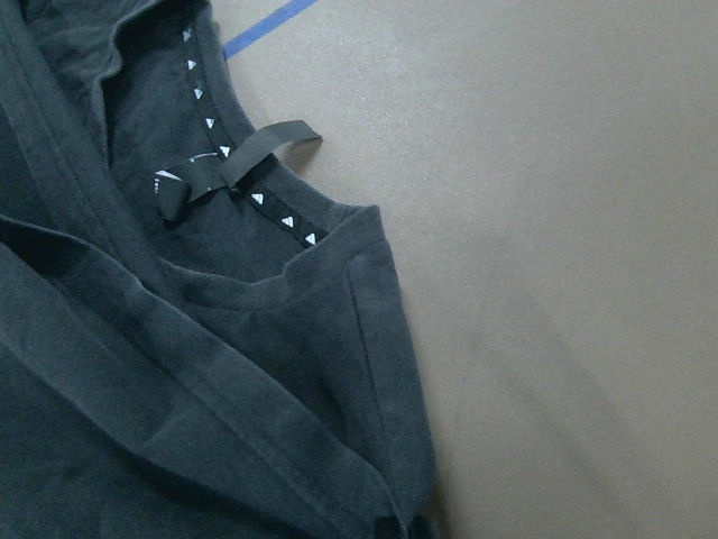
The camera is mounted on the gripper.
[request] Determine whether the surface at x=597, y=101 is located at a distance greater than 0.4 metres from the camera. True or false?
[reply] false
